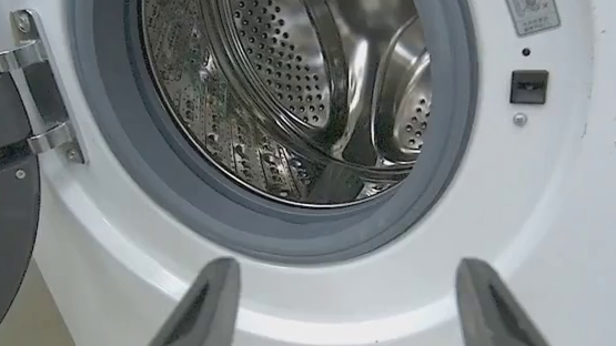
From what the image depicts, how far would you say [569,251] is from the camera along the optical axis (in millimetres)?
369

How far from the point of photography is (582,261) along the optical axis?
1.206 ft

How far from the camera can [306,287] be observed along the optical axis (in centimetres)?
50.3

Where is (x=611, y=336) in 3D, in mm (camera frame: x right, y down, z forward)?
(227, 121, 385)

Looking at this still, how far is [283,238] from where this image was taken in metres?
0.495

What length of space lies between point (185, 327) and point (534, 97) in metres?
0.321

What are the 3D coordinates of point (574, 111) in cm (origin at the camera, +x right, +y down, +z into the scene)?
(16.8, -3.9, 34.3)

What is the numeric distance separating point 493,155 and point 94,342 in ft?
1.715

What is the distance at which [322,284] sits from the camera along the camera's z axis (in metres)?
0.495

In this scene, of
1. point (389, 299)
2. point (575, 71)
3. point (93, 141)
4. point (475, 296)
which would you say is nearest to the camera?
point (475, 296)

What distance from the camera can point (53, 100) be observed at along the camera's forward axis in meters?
0.509

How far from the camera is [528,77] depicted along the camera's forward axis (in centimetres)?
34.9

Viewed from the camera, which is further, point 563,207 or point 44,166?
point 44,166

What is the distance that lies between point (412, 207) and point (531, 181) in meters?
0.089

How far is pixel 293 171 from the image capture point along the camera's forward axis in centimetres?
81.0

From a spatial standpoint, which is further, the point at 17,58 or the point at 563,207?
the point at 17,58

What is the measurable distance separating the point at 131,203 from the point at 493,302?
0.496 metres

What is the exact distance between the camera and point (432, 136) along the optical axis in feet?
1.275

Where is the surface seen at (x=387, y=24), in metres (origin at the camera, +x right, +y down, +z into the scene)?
(0.106, -0.195, 0.751)

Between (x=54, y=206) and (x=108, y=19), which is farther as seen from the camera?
(x=54, y=206)

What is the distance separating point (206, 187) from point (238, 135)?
26.2cm

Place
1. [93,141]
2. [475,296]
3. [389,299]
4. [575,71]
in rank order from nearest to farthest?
[475,296], [575,71], [389,299], [93,141]

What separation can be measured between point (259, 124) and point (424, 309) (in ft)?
1.521
